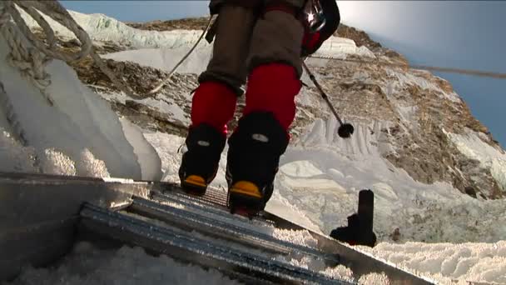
The camera is separated from the black mountaineering boot at (254, 162) by 207 centimeters.
The camera depth at the red gear item at (273, 92) is 210 centimeters.
The camera sees the spot at pixel (224, 232) at a depth of 218 centimeters.
The distance between the lens and the spot at pixel (208, 80) is 240 centimeters.
Comparing how far the spot at pixel (329, 15) and the spot at pixel (275, 83) are from the camera, the farther is the spot at pixel (329, 15).
